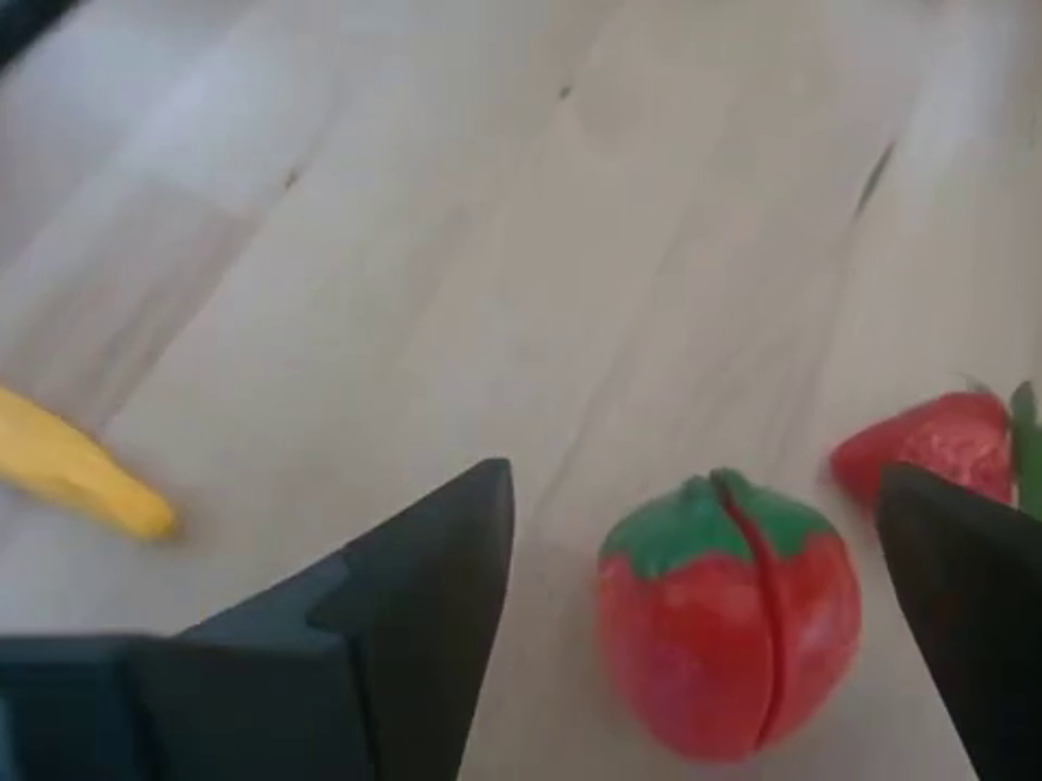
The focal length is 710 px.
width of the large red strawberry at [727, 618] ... 4.5 cm
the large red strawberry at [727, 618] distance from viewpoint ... 10.8 cm
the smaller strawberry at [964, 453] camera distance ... 13.8 cm
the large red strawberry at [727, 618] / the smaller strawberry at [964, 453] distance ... 6.3 cm
